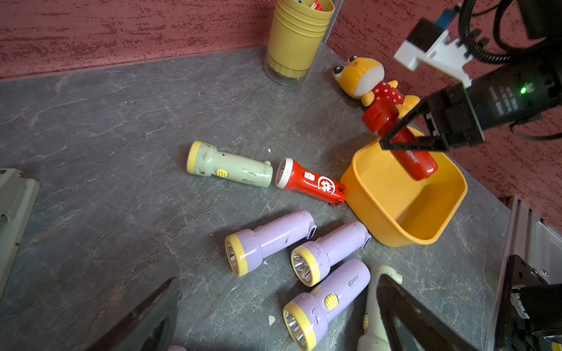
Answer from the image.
To line the gripper up with the lilac flashlight seen at (x=315, y=309), it needs to move 3.9 centimeters to the right.
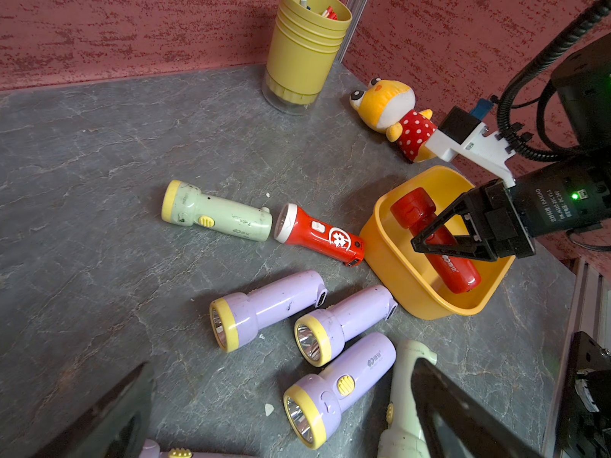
To line the gripper up with the lilac flashlight seen at (x=320, y=396), it needs to move 3.1 centimeters to the right.
